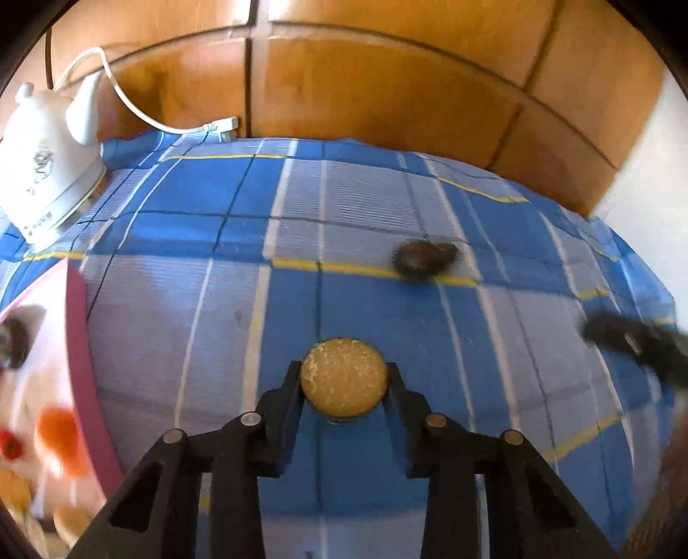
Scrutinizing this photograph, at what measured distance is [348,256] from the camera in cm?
19.6

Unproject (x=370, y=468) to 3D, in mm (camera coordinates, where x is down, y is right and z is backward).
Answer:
(89, 15, -119)

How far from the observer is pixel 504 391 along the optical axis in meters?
0.155

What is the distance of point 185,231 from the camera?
0.180 metres

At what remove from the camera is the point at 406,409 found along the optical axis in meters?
0.084

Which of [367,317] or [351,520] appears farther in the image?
[367,317]

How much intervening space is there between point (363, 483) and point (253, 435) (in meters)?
0.079

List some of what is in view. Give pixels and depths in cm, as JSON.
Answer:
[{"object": "tablecloth", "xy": [387, 181], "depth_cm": 26.3}]

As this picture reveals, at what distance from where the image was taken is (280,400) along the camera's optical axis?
88 millimetres

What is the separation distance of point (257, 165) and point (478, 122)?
324mm

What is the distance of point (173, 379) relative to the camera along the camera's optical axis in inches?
4.85

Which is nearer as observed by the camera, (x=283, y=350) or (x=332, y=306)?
(x=283, y=350)

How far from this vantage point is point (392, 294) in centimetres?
18.5

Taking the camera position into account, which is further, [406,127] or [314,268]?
[406,127]

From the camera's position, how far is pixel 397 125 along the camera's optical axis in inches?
12.15

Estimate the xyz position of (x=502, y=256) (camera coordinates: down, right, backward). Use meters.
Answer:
(-0.045, 0.164, -0.233)

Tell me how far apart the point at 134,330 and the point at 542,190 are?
2.100ft

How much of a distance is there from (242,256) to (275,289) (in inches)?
1.50
